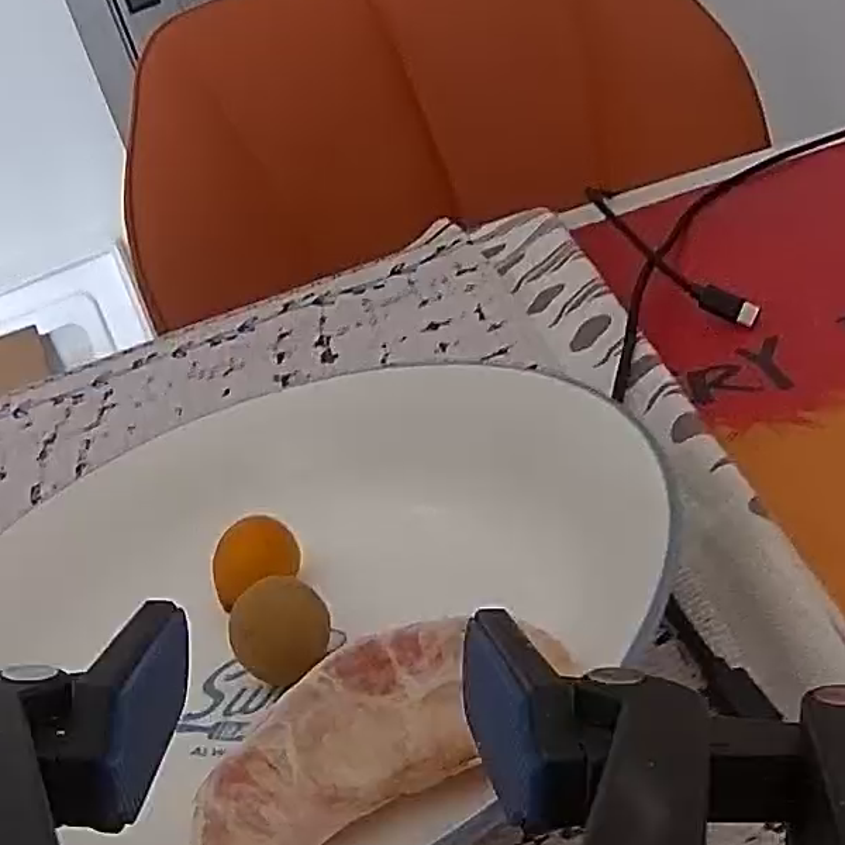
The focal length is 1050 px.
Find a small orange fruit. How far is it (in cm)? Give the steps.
Pixel: (255, 549)
Opposite edges: (213, 577), (292, 534)
Size in pixels = sqrt((292 - 213)^2 + (577 - 534)^2) = 90 px
True size: about 2.5 cm
Depth = focal length * true size / size in pixels = 1050 * 2.5 / 90 = 29.2 cm
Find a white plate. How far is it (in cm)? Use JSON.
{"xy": [434, 492], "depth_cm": 29.2}
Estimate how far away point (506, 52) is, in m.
0.774
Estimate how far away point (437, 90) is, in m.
0.788
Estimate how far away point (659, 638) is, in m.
0.227
